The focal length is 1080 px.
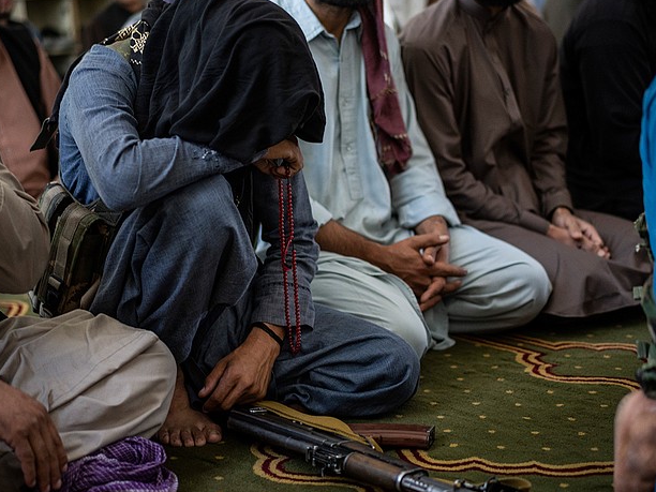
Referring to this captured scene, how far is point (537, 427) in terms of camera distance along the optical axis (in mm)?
2392

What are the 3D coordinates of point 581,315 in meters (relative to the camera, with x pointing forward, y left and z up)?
(3.25, -0.76, -0.21)

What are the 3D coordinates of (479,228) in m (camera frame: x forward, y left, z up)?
(3.51, -0.49, 0.06)

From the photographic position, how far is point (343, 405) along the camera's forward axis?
244cm

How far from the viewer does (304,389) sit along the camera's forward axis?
2.47 m

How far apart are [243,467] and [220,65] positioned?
2.65 ft

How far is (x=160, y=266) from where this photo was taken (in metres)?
2.28

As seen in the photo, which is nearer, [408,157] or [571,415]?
[571,415]

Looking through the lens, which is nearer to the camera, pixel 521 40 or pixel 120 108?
pixel 120 108

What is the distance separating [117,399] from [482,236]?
5.19 ft

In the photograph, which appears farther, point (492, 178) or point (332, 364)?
point (492, 178)

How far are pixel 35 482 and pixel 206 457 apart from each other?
0.47m

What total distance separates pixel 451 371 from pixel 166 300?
90 cm

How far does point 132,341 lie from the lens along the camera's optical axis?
2.13 metres

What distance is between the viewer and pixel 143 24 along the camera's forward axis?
240cm

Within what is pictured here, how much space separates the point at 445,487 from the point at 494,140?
192cm

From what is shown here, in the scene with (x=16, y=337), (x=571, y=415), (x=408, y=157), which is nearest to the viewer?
(x=16, y=337)

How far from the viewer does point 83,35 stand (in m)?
6.29

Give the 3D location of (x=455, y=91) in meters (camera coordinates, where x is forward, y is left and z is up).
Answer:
(3.56, -0.42, 0.51)

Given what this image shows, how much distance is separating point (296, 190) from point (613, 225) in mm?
1552

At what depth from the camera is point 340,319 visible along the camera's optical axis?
258 centimetres

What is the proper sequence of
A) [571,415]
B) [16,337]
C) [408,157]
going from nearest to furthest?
[16,337]
[571,415]
[408,157]

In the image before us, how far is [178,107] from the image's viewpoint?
7.26 feet
